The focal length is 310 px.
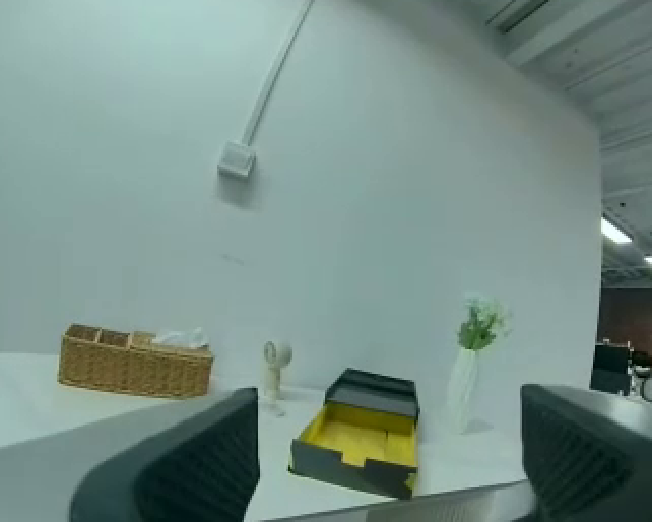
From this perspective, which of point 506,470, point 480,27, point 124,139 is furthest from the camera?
point 480,27

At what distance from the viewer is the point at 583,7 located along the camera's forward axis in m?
0.77

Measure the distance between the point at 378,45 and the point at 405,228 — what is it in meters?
0.77

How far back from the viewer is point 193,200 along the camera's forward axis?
0.87 meters

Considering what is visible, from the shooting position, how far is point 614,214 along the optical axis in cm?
254.5

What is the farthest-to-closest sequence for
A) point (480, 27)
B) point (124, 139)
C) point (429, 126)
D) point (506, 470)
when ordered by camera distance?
point (480, 27), point (429, 126), point (124, 139), point (506, 470)

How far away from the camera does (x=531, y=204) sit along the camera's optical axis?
121.8 centimetres

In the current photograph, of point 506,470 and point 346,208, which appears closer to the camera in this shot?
point 506,470

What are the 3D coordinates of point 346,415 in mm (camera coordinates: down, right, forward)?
(345, 35, 656)

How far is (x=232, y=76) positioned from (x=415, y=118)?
2.232 feet

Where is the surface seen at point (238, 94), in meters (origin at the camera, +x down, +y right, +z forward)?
(-0.523, -0.298, 0.914)

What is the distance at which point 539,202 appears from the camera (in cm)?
123.9

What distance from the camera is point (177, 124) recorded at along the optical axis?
0.86 m

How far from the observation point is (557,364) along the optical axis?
1.20m

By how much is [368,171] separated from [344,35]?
0.58m

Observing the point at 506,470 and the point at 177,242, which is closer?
the point at 506,470

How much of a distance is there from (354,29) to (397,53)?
202mm

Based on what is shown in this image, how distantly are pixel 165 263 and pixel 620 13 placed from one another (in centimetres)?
228.1

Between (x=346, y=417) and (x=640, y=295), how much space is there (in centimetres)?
551.5

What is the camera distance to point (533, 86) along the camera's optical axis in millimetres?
1317

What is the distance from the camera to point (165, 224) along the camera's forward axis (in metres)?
0.84

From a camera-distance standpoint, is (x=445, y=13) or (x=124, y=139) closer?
(x=124, y=139)

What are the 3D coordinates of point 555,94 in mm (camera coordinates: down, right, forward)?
(-1034, 1371, 1374)
